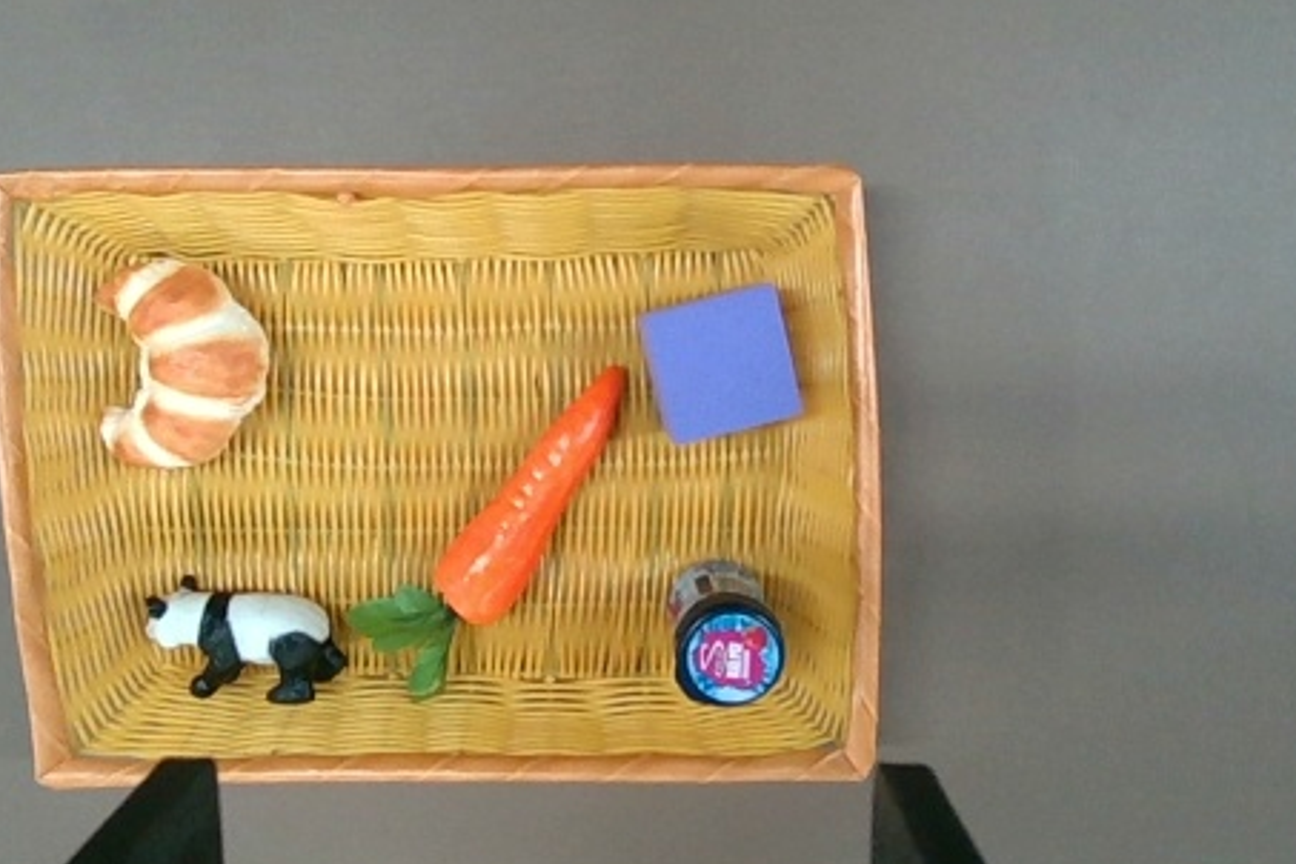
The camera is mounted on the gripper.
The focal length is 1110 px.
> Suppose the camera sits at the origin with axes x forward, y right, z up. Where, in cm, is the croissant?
(50.5, -18.9, 3.1)
